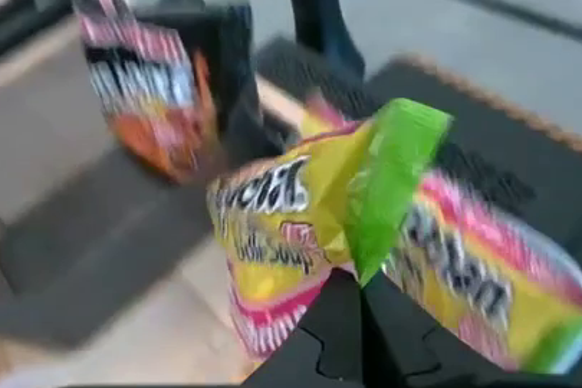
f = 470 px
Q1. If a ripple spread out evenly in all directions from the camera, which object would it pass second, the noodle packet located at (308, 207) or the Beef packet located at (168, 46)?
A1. The Beef packet

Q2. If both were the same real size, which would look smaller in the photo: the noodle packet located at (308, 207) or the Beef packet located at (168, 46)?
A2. The Beef packet

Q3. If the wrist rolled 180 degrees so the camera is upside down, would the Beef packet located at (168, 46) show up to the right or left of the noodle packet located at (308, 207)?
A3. Right

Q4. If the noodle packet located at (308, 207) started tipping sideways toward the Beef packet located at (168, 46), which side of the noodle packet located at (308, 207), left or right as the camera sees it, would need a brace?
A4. Left

